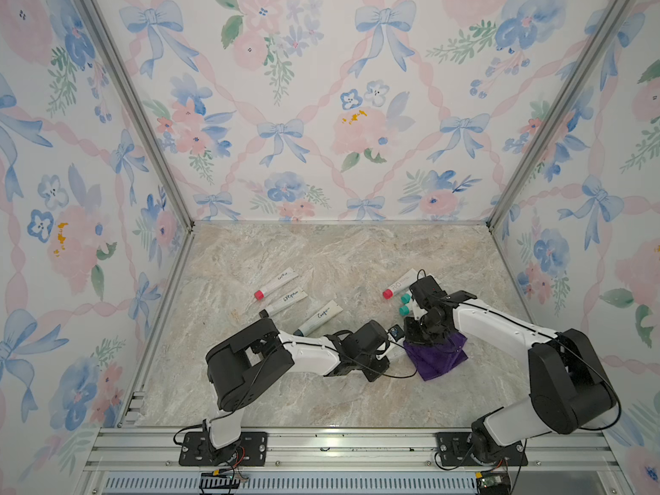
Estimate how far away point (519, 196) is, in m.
1.114
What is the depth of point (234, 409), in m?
0.502
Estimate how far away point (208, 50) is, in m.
0.813
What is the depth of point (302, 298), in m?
1.017
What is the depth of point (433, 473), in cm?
73.3
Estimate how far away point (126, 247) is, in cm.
88.3
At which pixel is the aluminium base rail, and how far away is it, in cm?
(407, 456), 75.6 cm
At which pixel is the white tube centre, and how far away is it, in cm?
(332, 310), 98.9 cm
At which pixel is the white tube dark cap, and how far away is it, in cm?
(293, 297), 101.3 cm
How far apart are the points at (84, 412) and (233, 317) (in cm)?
40.7
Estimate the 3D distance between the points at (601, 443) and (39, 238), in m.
1.319
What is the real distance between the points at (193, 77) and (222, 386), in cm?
79.9
